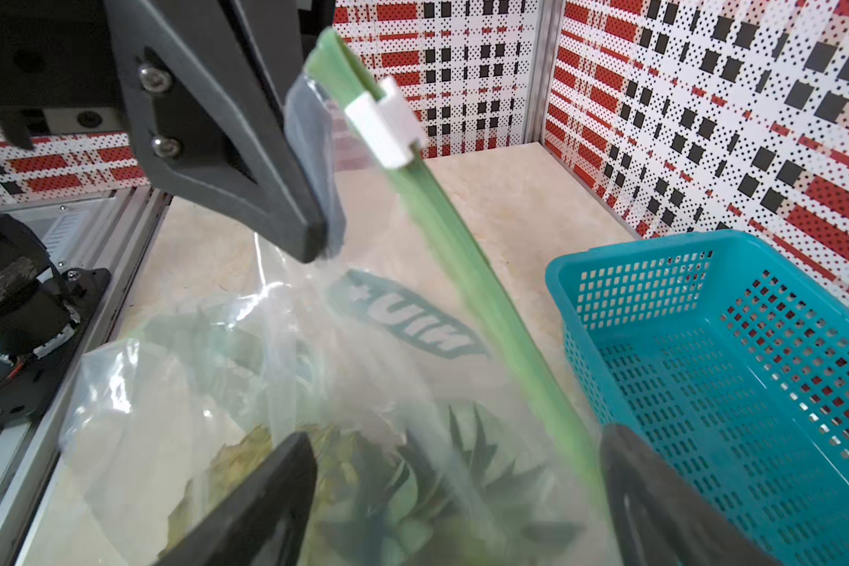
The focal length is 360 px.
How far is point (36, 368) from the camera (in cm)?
38.3
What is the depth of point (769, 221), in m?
0.426
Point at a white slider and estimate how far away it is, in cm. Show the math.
Position in the image: (387, 124)
Endpoints: (365, 143), (411, 111)
Apparent span = √((411 − 365)² + (143 − 111)²) = 56 px
Actual span ≈ 1.3 cm
Depth = focal length × actual span ÷ apparent span = 360 × 1.3 ÷ 56 = 8.4 cm
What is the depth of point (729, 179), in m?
0.460
